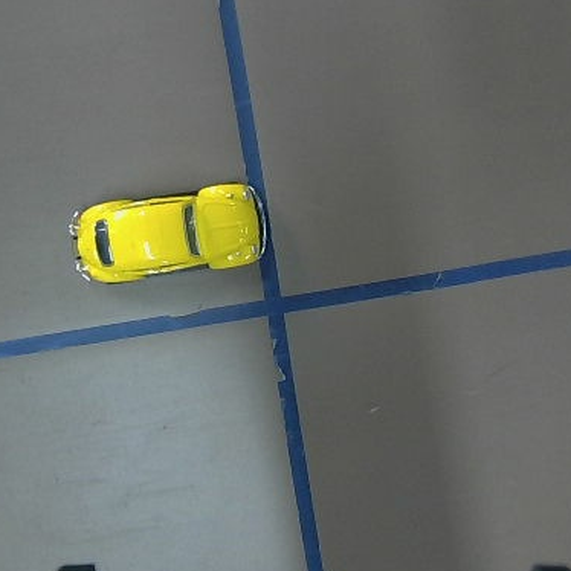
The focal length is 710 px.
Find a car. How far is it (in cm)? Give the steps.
Location: (168, 234)
Edge pixels: (74, 249), (263, 220)
Size in the image = √((263 - 74)² + (249 - 220)²) = 191 px
Physical size ≈ 11.0 cm
Distance from the camera = focal length · physical size / size in the image = 710 · 11.0 / 191 = 40.9 cm
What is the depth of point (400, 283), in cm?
43.2
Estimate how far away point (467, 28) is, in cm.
41.2
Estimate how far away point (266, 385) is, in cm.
44.1
